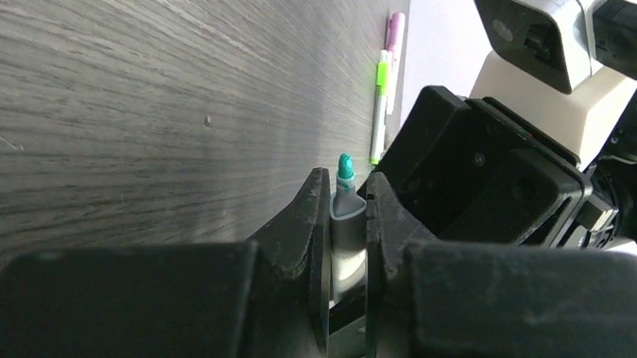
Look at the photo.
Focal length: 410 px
The pen seen at <381, 97>, left of the hand or right of it?
Answer: My answer: right.
Find the depth of the pen seen at <381, 97>. [centimeters]
Answer: Roughly 43.3 cm.
